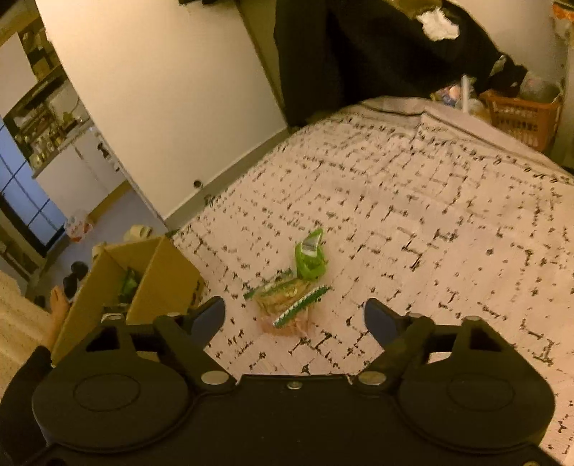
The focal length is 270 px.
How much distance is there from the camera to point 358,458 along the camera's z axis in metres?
0.03

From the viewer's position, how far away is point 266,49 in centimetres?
113.2

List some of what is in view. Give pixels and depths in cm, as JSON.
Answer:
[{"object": "green-and-tan snack packets", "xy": [294, 287], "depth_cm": 24.7}, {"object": "bedspread", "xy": [413, 222], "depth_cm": 27.2}]

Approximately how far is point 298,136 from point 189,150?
3.062 feet

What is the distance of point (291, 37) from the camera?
398 mm

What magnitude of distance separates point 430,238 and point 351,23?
1.183ft

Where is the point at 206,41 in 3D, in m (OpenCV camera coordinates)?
(-0.429, -0.948, 0.998)

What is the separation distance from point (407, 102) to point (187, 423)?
473 millimetres

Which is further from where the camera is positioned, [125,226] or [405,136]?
[125,226]

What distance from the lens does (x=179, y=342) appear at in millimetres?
70

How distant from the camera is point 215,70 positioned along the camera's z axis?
1105mm

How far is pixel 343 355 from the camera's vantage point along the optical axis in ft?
0.70

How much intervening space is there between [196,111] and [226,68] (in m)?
0.28

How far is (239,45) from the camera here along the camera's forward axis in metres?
1.11

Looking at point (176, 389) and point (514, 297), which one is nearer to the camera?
point (176, 389)

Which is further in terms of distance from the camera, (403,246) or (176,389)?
(403,246)

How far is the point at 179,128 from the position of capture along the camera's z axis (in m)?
1.13

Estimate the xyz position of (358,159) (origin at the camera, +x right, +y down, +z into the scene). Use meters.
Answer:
(0.092, -0.111, 0.369)
